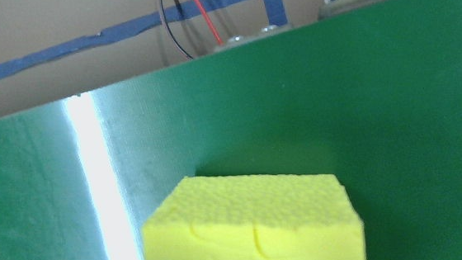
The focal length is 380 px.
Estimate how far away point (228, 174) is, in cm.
15.8
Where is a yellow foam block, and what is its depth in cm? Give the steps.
Location: (257, 252)
Endpoints: (144, 253), (364, 253)
Size in the image = 364 - 144 = 220 px
True size ≈ 6.0 cm
Distance = focal length × true size / size in the image = 380 × 6.0 / 220 = 10.4 cm
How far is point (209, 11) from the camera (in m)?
0.220
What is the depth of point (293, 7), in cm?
21.0
